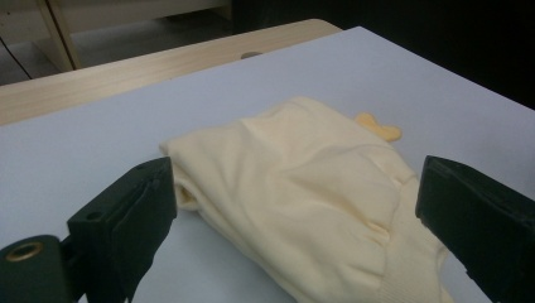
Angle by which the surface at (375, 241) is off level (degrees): 16
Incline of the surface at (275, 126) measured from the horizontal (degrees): 16
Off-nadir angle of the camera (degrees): 44
